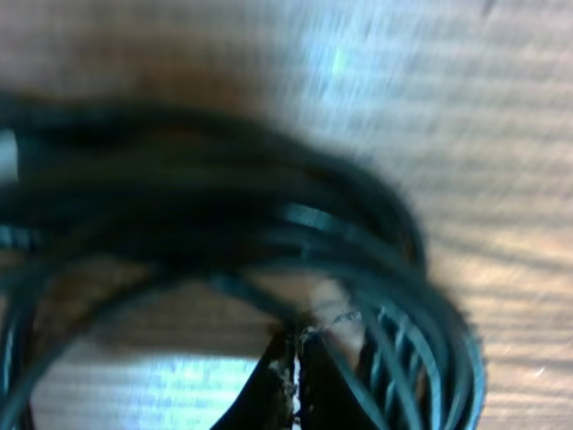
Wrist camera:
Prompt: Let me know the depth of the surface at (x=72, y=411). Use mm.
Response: Roughly 95 millimeters from the viewpoint.

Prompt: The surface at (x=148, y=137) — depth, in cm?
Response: Roughly 8.0 centimeters from the viewpoint.

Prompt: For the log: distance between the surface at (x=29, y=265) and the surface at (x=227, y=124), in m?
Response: Looks like 0.051 meters.

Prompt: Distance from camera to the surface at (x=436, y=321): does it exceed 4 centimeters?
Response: yes

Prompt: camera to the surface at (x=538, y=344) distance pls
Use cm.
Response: Roughly 11.1 centimeters from the viewpoint.

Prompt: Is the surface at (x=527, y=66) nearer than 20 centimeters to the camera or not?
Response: yes

